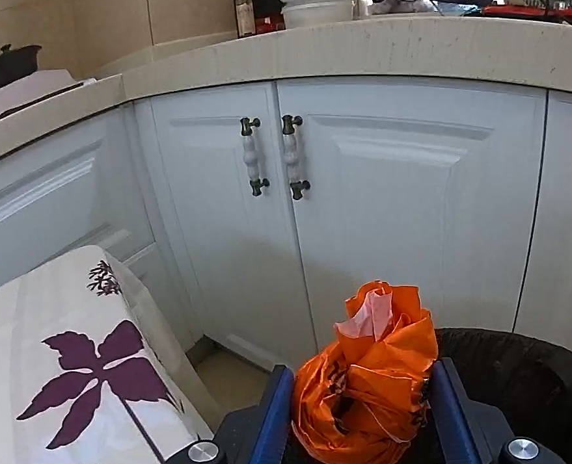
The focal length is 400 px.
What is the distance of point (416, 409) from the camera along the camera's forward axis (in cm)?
9.6

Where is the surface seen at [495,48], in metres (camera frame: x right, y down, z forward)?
(0.174, -0.169, 0.290)

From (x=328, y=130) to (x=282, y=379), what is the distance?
1.376 feet

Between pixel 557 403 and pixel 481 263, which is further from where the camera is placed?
pixel 481 263

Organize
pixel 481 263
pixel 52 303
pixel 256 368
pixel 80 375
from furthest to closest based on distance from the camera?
1. pixel 256 368
2. pixel 481 263
3. pixel 52 303
4. pixel 80 375

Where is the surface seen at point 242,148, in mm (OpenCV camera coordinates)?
(-69, -127, 601)

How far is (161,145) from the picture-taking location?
75.1 centimetres

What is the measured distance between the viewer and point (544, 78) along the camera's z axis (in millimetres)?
273

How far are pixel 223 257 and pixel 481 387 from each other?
0.567 m

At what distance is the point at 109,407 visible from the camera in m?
0.199

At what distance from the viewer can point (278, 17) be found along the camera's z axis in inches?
35.71

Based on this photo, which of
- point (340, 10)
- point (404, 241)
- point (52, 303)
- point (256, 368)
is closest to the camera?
point (52, 303)

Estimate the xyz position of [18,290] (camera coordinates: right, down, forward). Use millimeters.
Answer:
(-291, 51, 356)

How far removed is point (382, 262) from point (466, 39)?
1.022 feet

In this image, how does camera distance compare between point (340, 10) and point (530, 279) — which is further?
point (340, 10)

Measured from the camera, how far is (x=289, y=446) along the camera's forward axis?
24.0 cm

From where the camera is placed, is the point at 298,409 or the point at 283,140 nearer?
the point at 298,409

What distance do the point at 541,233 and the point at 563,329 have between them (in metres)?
0.129

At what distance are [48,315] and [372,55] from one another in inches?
15.41

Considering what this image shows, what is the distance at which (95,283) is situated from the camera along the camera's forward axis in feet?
1.096

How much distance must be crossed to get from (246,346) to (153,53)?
711 millimetres

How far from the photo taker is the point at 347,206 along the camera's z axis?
52.2cm

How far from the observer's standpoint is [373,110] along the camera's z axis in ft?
1.418
